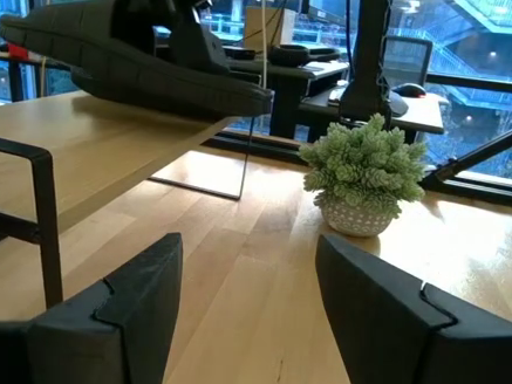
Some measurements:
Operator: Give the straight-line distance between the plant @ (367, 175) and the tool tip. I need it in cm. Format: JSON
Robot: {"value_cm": 36.7}
